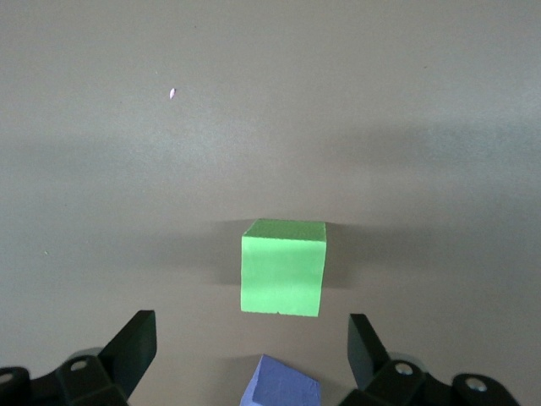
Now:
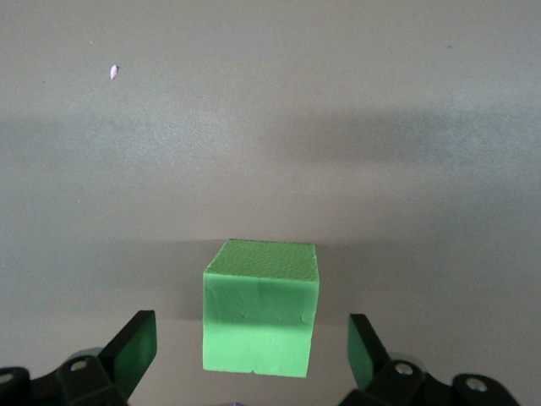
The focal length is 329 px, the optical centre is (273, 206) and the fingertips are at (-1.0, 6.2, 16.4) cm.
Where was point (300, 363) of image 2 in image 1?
[313, 305]
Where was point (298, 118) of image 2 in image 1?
[311, 124]
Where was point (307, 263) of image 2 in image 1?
[318, 232]
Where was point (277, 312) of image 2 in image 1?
[295, 266]
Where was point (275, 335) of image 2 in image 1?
[294, 283]
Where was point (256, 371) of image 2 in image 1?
[280, 312]
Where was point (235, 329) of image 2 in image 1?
[264, 279]
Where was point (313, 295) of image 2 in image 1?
[321, 253]
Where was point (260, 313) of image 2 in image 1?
[283, 267]
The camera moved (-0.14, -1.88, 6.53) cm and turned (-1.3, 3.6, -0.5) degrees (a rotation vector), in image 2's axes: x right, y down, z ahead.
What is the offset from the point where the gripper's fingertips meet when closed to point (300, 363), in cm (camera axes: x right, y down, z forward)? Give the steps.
In image 1: (313, 305)
Lens distortion: small
Corrected for the turn = (313, 305) rotated by (1.3, -3.6, 0.5) degrees = (291, 297)
Parallax in y = 297 - 363 = -66 px
Pixels from centre = 297 - 206 = 91 px
Depth = (focal length × move down - pixels from centre × move ahead) / parallax = (329 × (-1.88) - 91 × 6.53) / (-66) = (-618.52 - 594.23) / (-66) = -1212.75 / (-66) = 18.4 cm
Right of the camera = (x - centre x) × depth / focal length = (300 - 273) × 18.4 / 329 = 1.5 cm
Down from the camera = (y - centre y) × depth / focal length = (363 - 206) × 18.4 / 329 = 8.8 cm
Offset = (right, down, depth) - fingertips = (1.5, 8.8, 18.4) - (-1.0, 6.2, 16.4) = (2.5, 2.6, 2.0) cm
Between the fingers? no
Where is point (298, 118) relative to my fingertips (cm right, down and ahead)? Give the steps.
In image 1: (311, 124)
Lens distortion: small
Corrected for the turn = (311, 124) rotated by (1.3, -3.6, 0.5) degrees = (291, 117)
Parallax in x = 291 - 298 = -7 px, too small to triangulate
Depth by eye ≈ 21.1 cm
Right of the camera = (x - centre x) × depth / focal length = (298 - 273) × 21.1 / 329 = 1.6 cm
Down from the camera = (y - centre y) × depth / focal length = (118 - 206) × 21.1 / 329 = -5.6 cm
Offset = (right, down, depth) - fingertips = (1.6, -5.6, 21.1) - (-1.0, 6.2, 16.4) = (2.6, -11.8, 4.7) cm
Between the fingers? no
